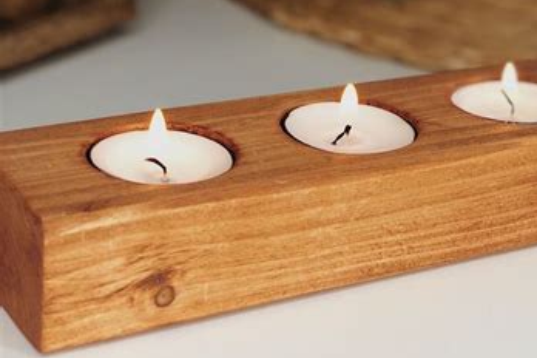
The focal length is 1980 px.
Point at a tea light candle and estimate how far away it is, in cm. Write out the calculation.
Pixel: (161, 155)
Edges: (90, 151), (232, 158)
Size in pixels = sqrt((232 - 90)**2 + (158 - 151)**2) = 142 px
Physical size ~ 4.2 cm
Distance from the camera = focal length * physical size / size in pixels = 1980 * 4.2 / 142 = 58.6 cm
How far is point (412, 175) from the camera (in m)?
0.586
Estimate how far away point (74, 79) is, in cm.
73.6
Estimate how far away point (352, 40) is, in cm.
78.8
